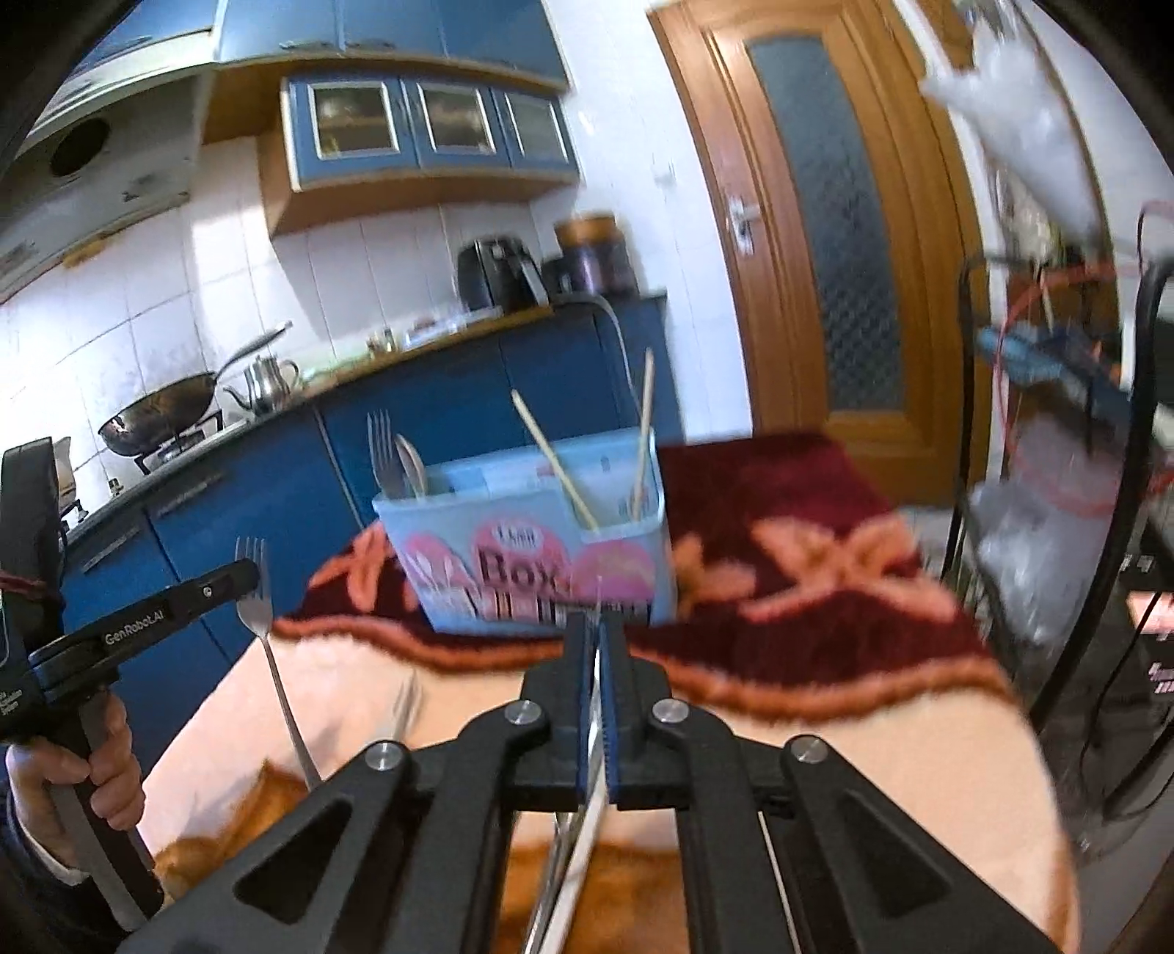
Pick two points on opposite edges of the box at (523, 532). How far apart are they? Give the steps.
True span ≈ 12.9 cm
Edge pixels: (510, 450), (540, 634)
Apparent span = sqrt((540 - 510)^2 + (634 - 450)^2) = 186 px
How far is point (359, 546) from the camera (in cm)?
49.2
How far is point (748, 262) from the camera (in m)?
1.171
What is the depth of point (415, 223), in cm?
124.6
